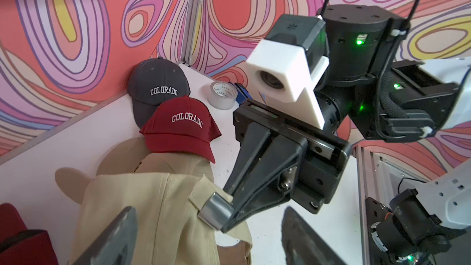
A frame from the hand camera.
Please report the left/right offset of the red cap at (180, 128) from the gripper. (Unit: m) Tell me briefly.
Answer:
0.061 m to the left or so.
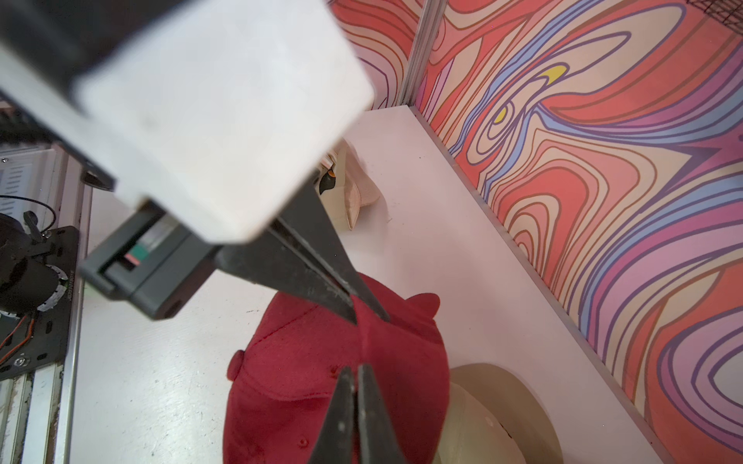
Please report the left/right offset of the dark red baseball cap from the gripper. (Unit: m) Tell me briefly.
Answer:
0.032 m to the left or so.
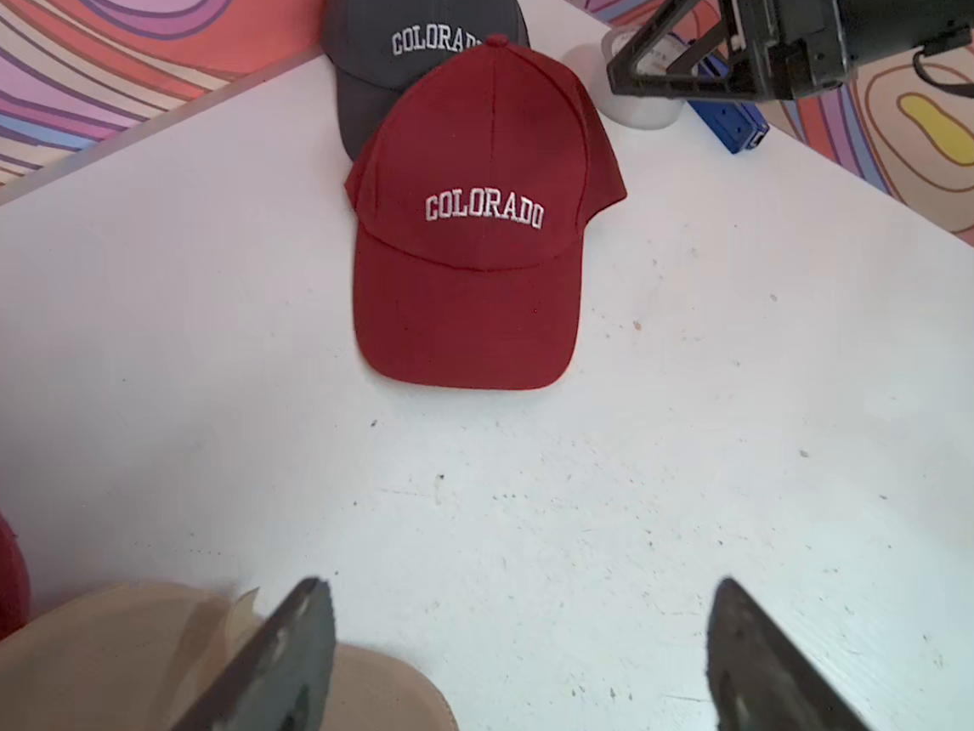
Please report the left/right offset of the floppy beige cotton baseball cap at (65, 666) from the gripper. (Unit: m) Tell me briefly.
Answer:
0.154 m to the left or so.
